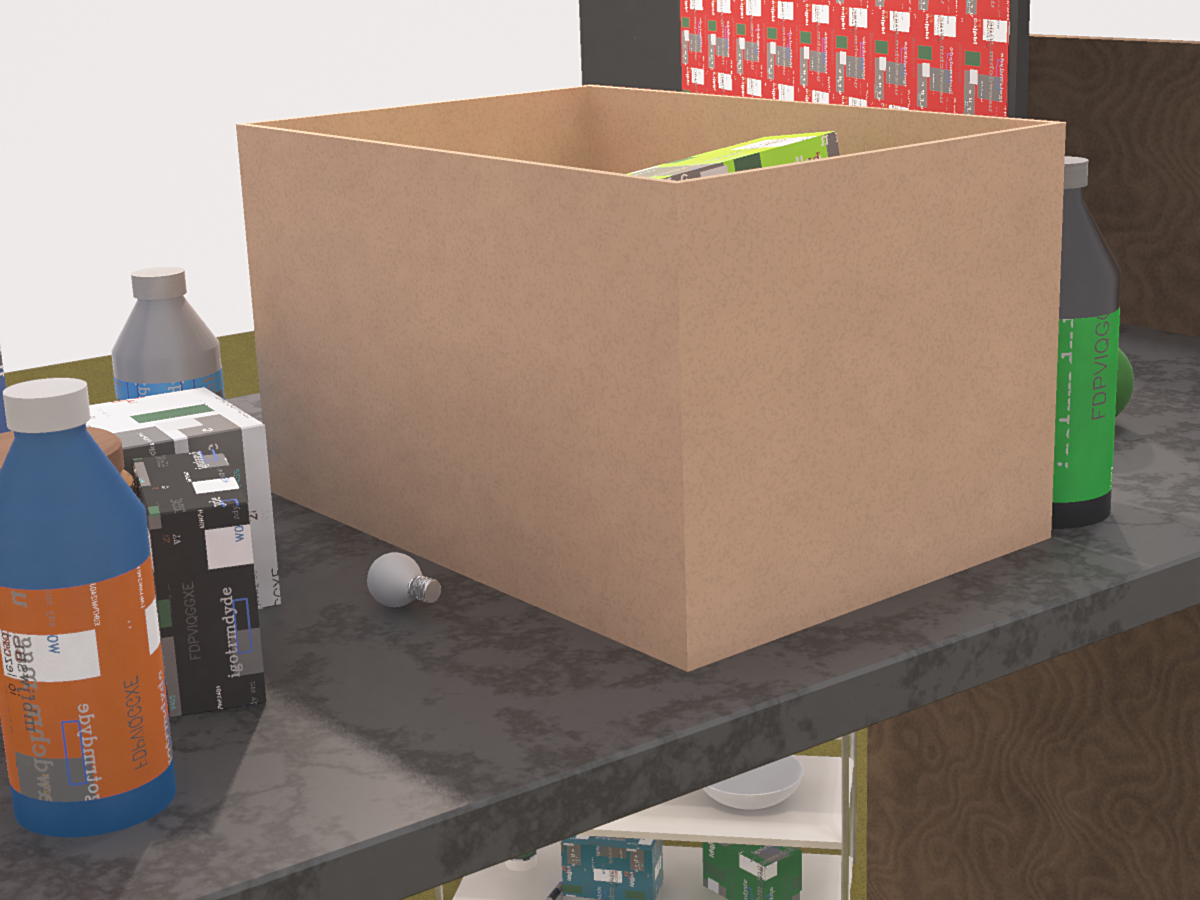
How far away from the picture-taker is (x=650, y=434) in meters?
0.816

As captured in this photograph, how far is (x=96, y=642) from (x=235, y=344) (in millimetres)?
5222

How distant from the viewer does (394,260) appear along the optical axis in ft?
3.122

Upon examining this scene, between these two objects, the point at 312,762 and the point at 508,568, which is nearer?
the point at 312,762

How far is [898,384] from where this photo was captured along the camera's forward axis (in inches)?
34.76

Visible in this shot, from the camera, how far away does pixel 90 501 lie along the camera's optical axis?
2.219ft

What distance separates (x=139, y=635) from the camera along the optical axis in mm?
696

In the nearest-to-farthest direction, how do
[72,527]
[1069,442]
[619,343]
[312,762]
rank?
[72,527] < [312,762] < [619,343] < [1069,442]

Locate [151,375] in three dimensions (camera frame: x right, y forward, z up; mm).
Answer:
(-250, 1031, 42)

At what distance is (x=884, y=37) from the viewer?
1.233 metres

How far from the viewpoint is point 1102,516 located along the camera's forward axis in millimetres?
1008

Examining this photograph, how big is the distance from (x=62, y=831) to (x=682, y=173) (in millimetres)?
427

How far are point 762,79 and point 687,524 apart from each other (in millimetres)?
705

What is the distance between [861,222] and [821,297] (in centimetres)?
4.0

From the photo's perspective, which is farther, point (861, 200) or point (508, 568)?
point (508, 568)

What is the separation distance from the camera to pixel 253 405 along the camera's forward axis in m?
1.314

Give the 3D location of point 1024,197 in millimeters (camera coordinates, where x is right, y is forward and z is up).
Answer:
(211, 915, 125)

